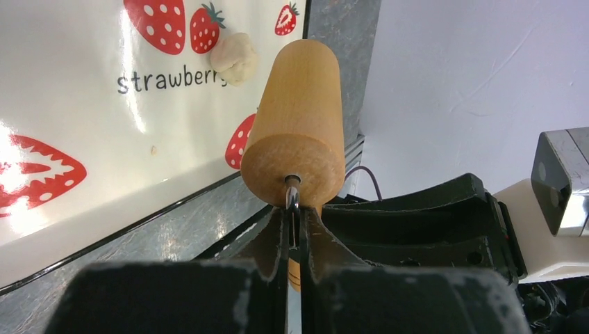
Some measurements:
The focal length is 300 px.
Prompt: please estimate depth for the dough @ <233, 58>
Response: ~24.8 cm

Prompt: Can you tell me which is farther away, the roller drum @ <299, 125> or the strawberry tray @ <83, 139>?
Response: the strawberry tray

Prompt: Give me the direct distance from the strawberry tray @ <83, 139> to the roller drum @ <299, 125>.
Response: ~15.4 cm

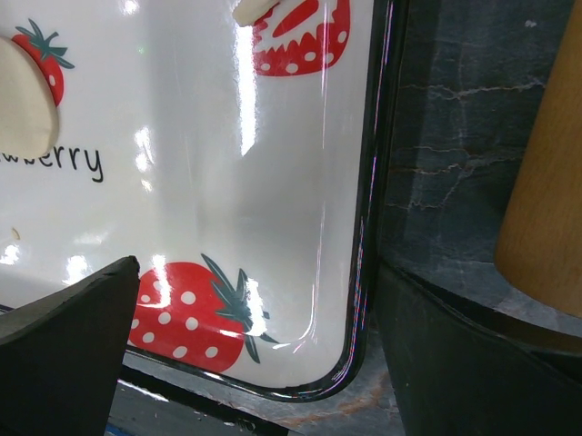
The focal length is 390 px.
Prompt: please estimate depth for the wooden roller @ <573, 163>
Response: ~9.0 cm

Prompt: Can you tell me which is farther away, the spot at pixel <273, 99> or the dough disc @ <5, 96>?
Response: the dough disc @ <5, 96>

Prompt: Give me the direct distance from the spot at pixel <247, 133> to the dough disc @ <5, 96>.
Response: ~11.9 cm

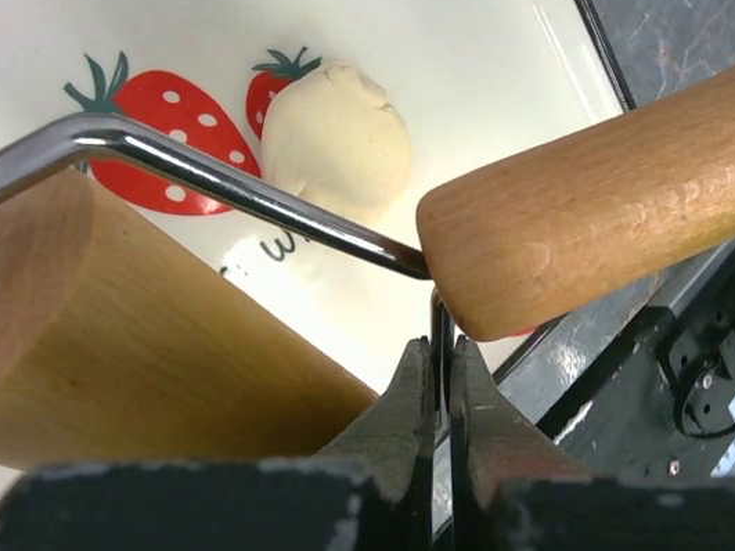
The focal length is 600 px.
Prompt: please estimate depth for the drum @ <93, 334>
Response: ~8.2 cm

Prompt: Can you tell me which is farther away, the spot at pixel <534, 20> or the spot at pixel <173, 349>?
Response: the spot at pixel <534, 20>

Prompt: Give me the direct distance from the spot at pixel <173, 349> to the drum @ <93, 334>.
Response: ~1.1 cm

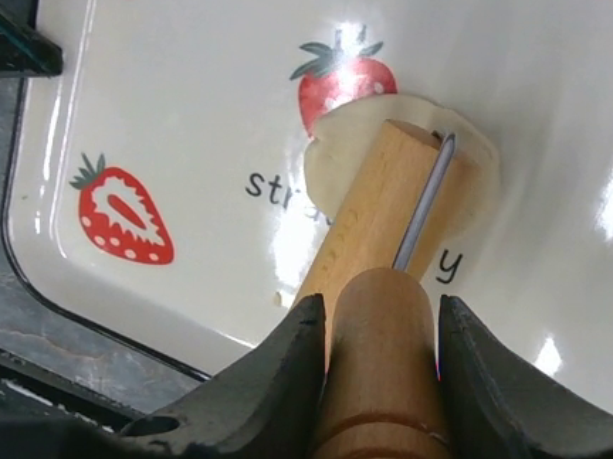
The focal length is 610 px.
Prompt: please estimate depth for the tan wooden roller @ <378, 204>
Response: ~22.0 cm

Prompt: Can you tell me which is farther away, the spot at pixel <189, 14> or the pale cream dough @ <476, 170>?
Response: the spot at pixel <189, 14>

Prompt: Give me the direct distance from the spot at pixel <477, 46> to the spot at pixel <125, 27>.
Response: ~16.8 cm

